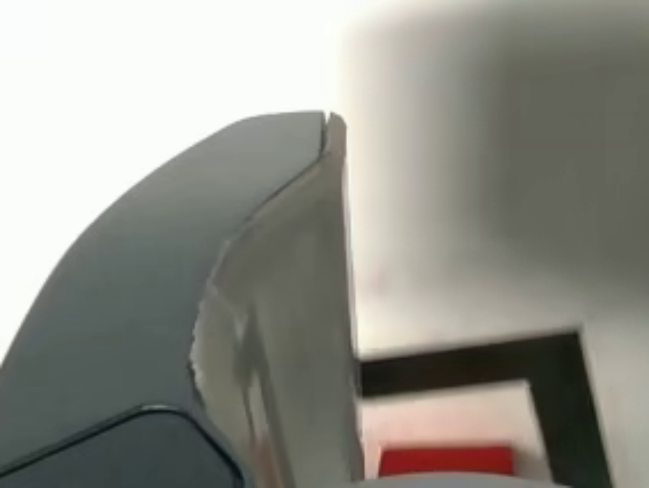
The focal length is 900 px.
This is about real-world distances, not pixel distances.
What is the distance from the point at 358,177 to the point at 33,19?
8.8 centimetres

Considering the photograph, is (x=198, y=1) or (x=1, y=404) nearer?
(x=1, y=404)

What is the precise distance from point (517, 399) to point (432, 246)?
59mm

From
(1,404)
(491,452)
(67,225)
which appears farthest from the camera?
(491,452)

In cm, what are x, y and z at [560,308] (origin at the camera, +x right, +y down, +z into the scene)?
(6.3, 1.7, 23.9)

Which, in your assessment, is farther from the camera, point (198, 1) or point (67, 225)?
point (67, 225)

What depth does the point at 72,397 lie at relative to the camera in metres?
0.08

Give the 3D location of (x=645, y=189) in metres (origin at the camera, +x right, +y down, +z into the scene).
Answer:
(0.077, -0.013, 0.214)

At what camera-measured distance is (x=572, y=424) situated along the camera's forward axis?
263 millimetres

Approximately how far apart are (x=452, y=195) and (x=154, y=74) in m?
0.08

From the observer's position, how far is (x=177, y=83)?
8.55 inches

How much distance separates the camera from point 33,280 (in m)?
0.26

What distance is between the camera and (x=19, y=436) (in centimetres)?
7.5

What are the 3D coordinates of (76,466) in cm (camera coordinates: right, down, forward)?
(-1.9, 1.7, 7.1)

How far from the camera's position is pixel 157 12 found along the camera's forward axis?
8.14 inches

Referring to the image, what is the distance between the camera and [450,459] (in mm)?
275

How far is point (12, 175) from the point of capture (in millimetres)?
241

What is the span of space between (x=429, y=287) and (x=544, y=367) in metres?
0.04

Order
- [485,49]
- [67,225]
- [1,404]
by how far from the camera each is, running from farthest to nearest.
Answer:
[67,225] → [485,49] → [1,404]

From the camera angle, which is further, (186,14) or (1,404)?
(186,14)

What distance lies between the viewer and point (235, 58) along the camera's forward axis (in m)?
0.21

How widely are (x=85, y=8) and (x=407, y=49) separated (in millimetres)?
76
